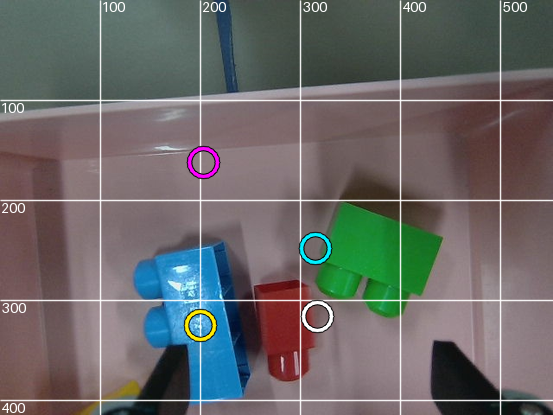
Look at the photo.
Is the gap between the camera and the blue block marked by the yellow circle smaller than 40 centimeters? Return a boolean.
true

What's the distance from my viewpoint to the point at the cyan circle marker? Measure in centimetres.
In camera coordinates, the point at the cyan circle marker has a depth of 27 centimeters.

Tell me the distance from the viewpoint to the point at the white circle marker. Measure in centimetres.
In this image, the depth of the point at the white circle marker is roughly 28 centimeters.

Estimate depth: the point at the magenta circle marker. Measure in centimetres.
Judging by eye, the point at the magenta circle marker is 28 centimeters from the camera.

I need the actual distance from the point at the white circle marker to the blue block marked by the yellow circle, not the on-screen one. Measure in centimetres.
Taking depth into account, the point at the white circle marker and the blue block marked by the yellow circle are 8 centimeters apart.

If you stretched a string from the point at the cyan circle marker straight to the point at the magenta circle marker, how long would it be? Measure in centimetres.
The segment joining the point at the cyan circle marker and the point at the magenta circle marker has a length of 10 centimeters.

